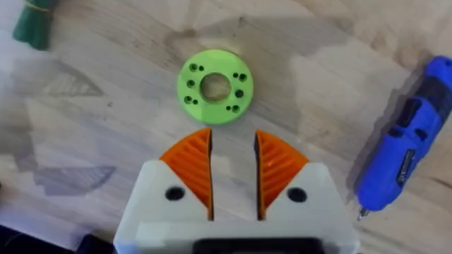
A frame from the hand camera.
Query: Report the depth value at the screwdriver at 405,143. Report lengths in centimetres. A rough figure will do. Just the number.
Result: 30
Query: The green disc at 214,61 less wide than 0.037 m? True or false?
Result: false
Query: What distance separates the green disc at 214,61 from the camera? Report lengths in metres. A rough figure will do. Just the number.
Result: 0.29
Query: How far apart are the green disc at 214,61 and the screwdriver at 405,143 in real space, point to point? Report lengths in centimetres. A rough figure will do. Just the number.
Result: 24
